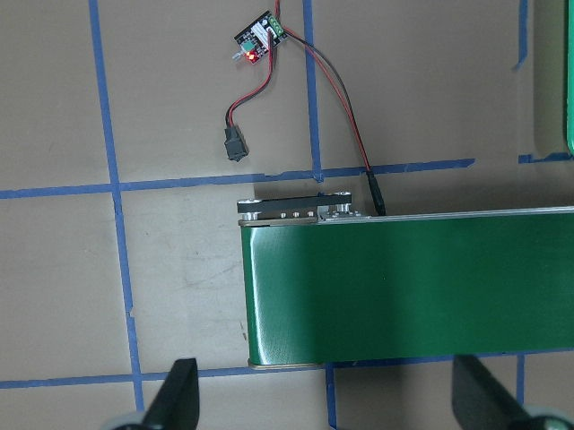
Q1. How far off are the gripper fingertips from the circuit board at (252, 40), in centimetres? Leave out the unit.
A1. 40.2

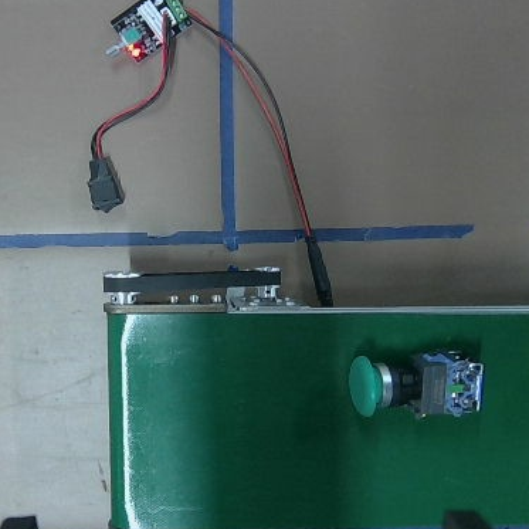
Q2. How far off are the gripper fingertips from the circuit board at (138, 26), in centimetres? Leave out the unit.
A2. 40.7

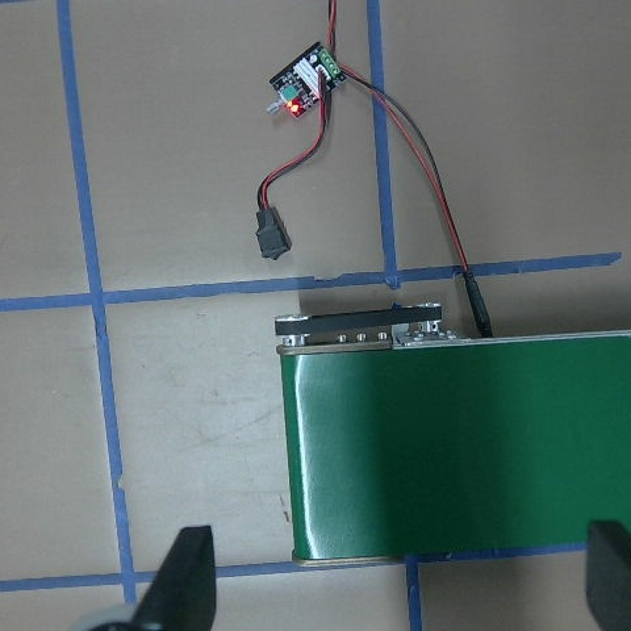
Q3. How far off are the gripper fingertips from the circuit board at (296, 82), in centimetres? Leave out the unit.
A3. 39.8

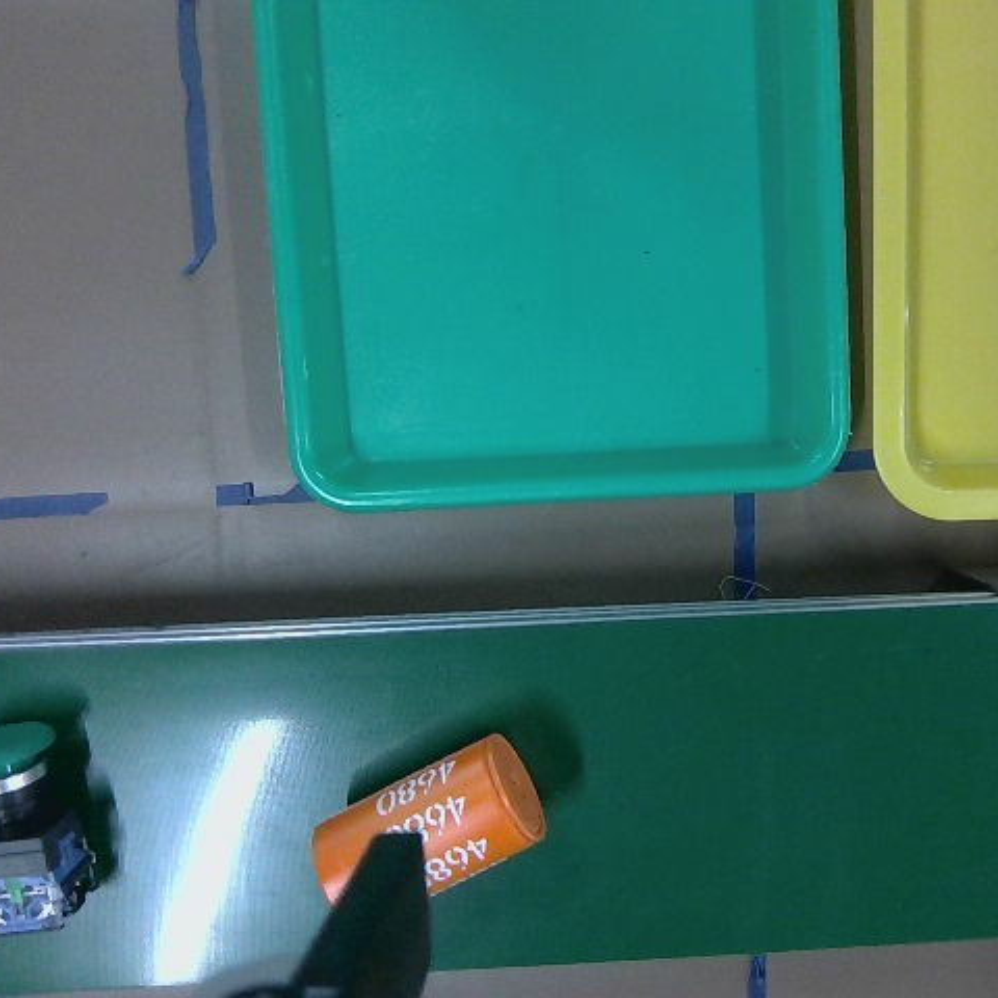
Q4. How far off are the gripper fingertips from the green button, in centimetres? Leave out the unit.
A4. 35.2

